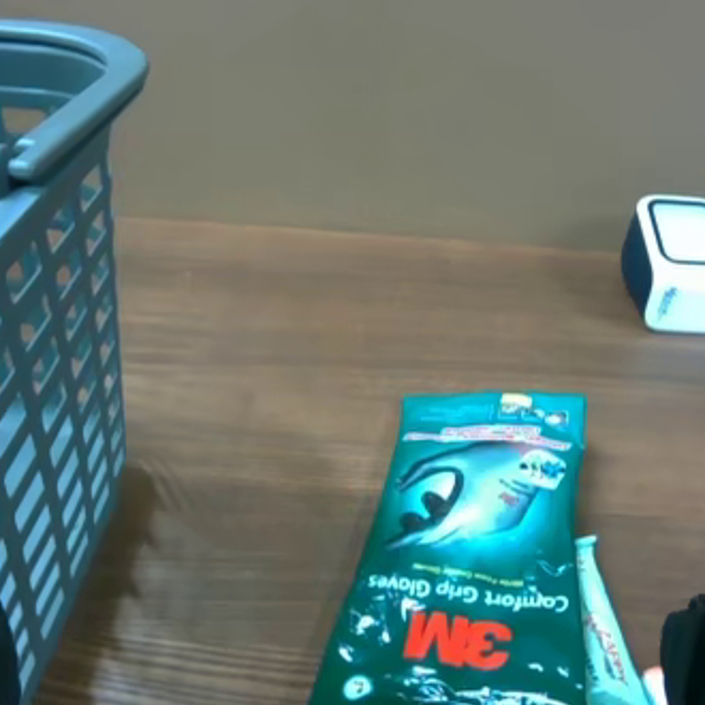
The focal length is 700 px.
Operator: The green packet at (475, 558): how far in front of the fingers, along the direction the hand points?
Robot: 252 millimeters ahead.
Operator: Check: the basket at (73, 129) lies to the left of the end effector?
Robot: Yes
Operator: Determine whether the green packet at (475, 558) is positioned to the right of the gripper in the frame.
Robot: Yes
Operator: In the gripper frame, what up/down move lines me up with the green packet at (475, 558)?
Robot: The gripper should go 199 millimeters down.
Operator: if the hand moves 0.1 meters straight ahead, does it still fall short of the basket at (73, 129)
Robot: Yes
